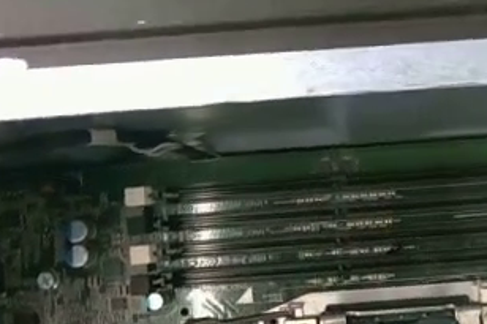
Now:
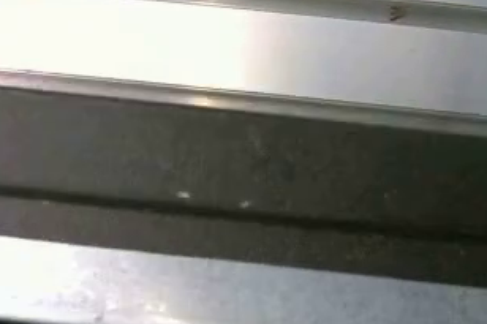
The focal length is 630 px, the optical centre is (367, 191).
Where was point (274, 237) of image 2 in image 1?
[200, 40]
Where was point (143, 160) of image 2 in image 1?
[116, 8]
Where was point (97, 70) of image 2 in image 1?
hidden
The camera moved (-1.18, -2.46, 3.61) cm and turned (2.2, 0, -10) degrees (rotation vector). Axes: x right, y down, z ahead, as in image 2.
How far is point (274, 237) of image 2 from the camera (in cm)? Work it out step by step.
Match in image 1: (200, 40)
Lens distortion: small
Corrected for the turn = (200, 40) rotated by (-2.2, 0, 10) degrees = (228, 39)
Parallax in y = 39 - 237 = -198 px
Pixels from centre = 39 - 191 = -152 px
Depth = (focal length × move down - pixels from centre × move ahead) / parallax = (630 × (-2.46) - (-152) × 3.61) / (-198) = (-1549.8 - (-548.72)) / (-198) = -1001.08 / (-198) = 5.1 cm
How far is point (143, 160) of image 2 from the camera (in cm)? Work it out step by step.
Match in image 1: (116, 8)
Lens distortion: small
Corrected for the turn = (116, 8) rotated by (-2.2, 0, 10) degrees = (152, -6)
Parallax in y = -6 - 160 = -166 px
Pixels from centre = -6 - 191 = -197 px
Depth = (focal length × move down - pixels from centre × move ahead) / parallax = (630 × (-2.46) - (-197) × 3.61) / (-166) = (-1549.8 - (-711.17)) / (-166) = -838.63 / (-166) = 5.1 cm
